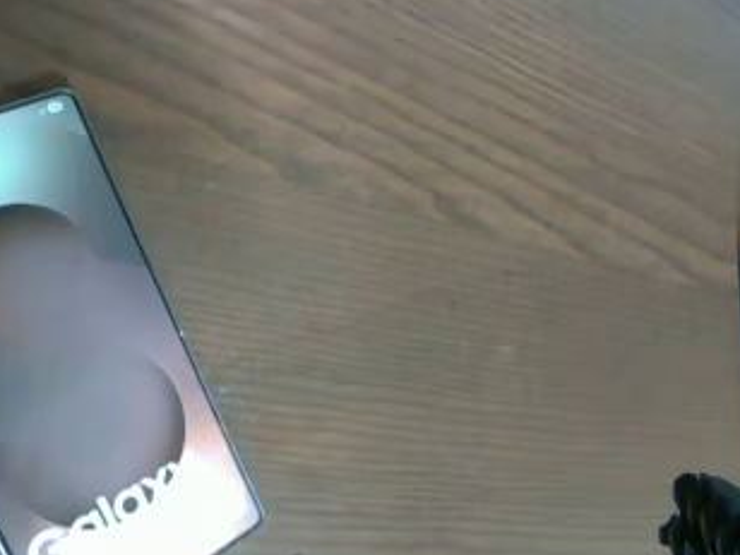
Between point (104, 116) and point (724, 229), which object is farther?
point (724, 229)

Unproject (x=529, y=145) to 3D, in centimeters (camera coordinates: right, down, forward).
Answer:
(8.0, -6.7, 39.6)

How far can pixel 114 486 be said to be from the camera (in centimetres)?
24.6

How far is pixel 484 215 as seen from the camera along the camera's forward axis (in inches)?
14.60

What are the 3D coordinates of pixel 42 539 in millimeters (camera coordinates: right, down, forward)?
(-98, 78, 233)

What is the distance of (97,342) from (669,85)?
38.1 centimetres

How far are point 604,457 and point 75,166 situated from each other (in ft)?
0.97

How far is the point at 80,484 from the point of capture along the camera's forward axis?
240 millimetres

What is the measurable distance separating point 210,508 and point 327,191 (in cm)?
13.0

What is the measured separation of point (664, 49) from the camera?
0.48 m

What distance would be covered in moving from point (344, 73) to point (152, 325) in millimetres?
139

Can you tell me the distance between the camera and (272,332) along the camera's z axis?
0.974ft

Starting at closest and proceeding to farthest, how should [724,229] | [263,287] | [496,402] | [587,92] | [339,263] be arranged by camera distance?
1. [263,287]
2. [339,263]
3. [496,402]
4. [587,92]
5. [724,229]

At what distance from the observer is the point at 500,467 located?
361 millimetres

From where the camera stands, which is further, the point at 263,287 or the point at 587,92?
the point at 587,92

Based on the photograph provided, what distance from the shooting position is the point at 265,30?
30.7cm

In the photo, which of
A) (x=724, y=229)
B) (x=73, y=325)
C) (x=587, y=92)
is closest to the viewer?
(x=73, y=325)

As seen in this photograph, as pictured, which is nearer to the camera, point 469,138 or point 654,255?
point 469,138

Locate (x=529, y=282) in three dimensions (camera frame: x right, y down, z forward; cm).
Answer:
(7.7, 0.2, 38.5)

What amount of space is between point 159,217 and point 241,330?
0.05m

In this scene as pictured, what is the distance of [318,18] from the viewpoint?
324 mm

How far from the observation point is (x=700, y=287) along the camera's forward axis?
474 millimetres

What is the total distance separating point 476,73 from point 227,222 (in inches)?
6.24
